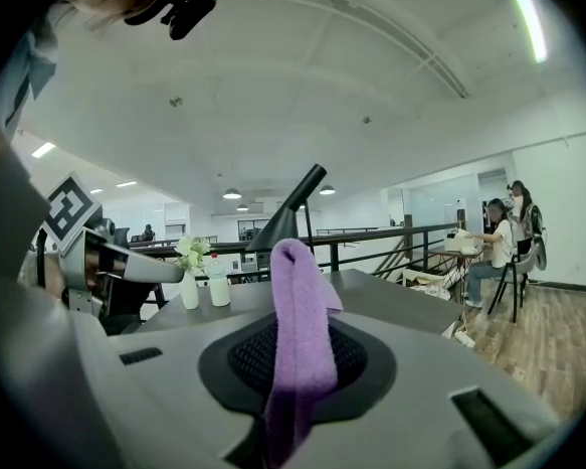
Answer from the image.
Distance of the spot at pixel (x=383, y=324) from camera < 0.9 m? Yes or no?
yes
Distance of the spot at pixel (x=299, y=196) from camera < 0.2 m? Yes or no?
no
Distance of the spot at pixel (x=289, y=345) from camera < 0.03 m? Yes or no?
no
Distance of the spot at pixel (x=330, y=121) from camera < 4 m? Yes or no?
yes
Distance of the spot at pixel (x=285, y=260) from camera < 0.21 m? Yes or no?
yes
